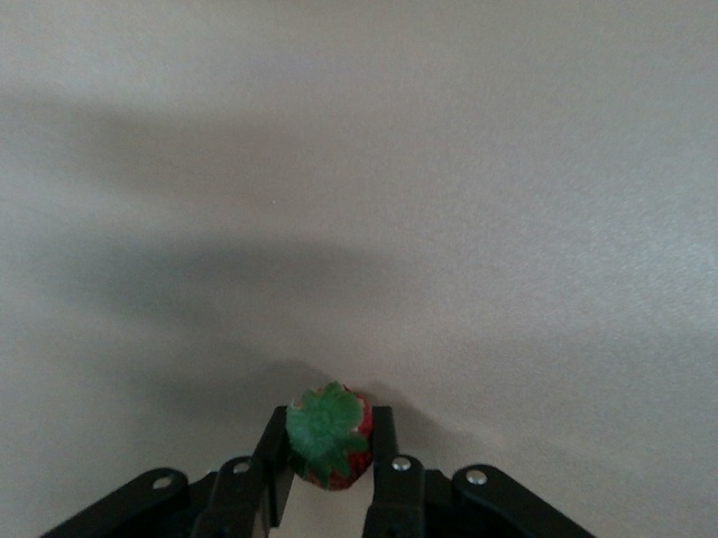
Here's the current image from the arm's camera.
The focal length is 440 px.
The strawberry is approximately 2.6 cm in width.
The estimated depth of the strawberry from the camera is 13.1 cm.
